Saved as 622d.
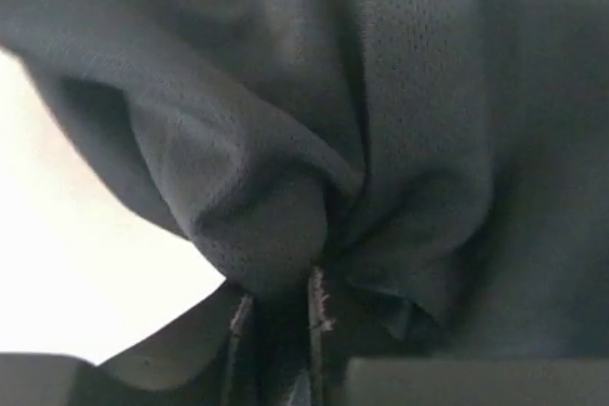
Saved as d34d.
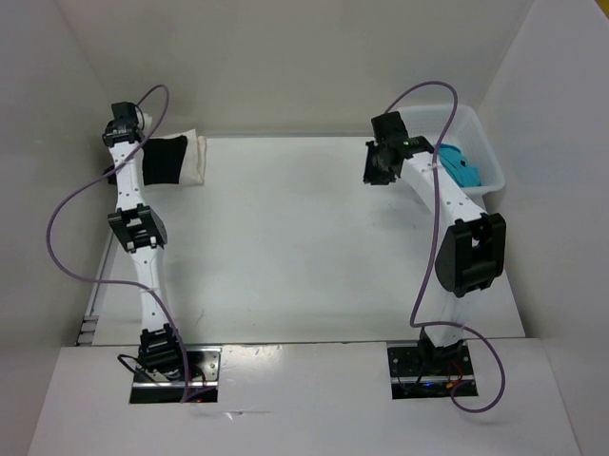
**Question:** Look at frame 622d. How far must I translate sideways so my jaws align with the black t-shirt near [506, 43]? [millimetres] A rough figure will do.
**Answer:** Right by 53 millimetres

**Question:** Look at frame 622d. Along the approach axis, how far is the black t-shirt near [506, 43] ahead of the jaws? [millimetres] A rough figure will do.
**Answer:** 35 millimetres

